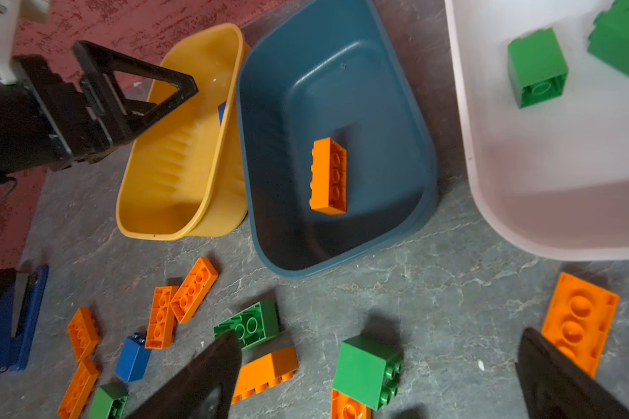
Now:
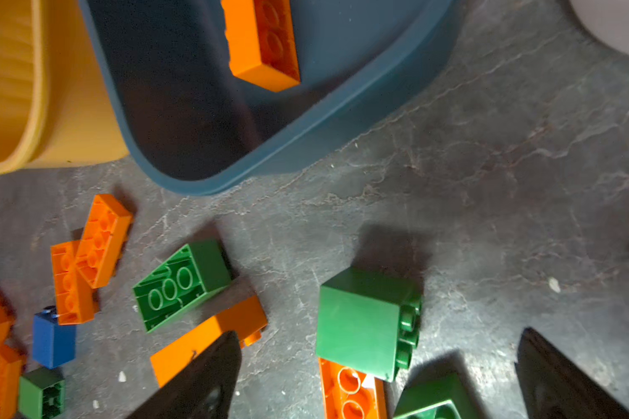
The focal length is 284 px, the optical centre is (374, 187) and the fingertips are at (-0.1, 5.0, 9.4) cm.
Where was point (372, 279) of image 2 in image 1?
[373, 342]
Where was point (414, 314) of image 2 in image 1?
[394, 370]
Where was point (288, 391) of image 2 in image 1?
out of view
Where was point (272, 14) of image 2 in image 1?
[337, 175]
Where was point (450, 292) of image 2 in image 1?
[420, 361]
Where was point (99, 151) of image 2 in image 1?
[213, 232]
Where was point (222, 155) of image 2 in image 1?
[295, 251]
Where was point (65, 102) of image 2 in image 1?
[213, 205]
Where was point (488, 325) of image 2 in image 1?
[441, 387]
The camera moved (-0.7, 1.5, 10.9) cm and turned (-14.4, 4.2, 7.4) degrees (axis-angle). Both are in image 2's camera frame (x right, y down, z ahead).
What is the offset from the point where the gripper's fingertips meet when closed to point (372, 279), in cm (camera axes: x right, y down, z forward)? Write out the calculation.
Same point in image 1: (373, 342)
Lens distortion: small, but non-square pixels can throw off triangulation
Estimated depth ≈ 14.3 cm
Right of the camera ≈ -0.1 cm
Down from the camera ≈ 4.3 cm
From the fingertips = (right, down, depth) - fingertips = (-0.1, 4.3, 14.3) - (-0.1, 5.0, 9.4) = (0.0, -0.7, 4.9) cm
Would closing now pinch that exact spot? no
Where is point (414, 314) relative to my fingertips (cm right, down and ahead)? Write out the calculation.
Same point in image 1: (394, 370)
Lens distortion: small, but non-square pixels can throw off triangulation
Estimated depth ≈ 12.4 cm
Right of the camera ≈ 1.7 cm
Down from the camera ≈ 5.2 cm
From the fingertips = (right, down, depth) - fingertips = (1.7, 5.2, 12.4) - (-0.1, 5.0, 9.4) = (1.8, 0.2, 3.0) cm
Would closing now pinch that exact spot? no
